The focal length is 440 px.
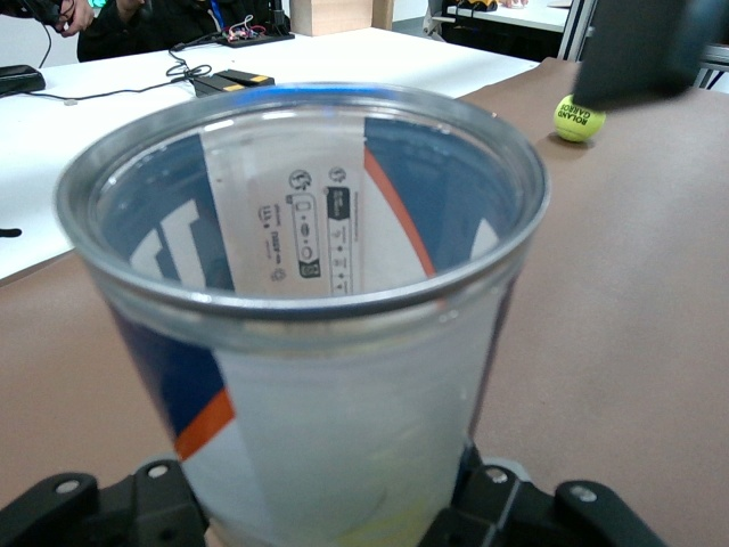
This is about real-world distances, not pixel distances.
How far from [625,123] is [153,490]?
866 millimetres

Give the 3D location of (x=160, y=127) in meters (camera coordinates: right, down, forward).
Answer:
(-0.055, -0.040, 0.117)

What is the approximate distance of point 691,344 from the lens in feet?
1.109

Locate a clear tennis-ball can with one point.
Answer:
(342, 376)

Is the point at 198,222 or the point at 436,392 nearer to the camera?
the point at 436,392

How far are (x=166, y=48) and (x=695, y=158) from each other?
3.751 ft

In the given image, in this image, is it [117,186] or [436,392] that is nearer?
[436,392]

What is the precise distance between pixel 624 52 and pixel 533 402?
0.210 metres

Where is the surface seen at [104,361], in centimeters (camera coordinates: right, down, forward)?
(-17.9, 5.6, 29.7)

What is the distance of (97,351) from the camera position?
304 mm

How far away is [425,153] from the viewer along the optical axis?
131mm

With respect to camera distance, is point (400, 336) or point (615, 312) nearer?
point (400, 336)

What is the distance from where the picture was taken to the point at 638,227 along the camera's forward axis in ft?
1.551

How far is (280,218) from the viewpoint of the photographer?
14.6cm

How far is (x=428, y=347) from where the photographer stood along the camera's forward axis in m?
0.074

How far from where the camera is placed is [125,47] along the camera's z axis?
1.063 metres

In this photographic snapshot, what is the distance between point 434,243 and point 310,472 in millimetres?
80

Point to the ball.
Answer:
[579,117]

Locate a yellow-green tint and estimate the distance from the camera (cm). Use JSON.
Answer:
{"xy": [393, 527], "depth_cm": 10.4}

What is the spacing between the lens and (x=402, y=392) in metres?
0.078
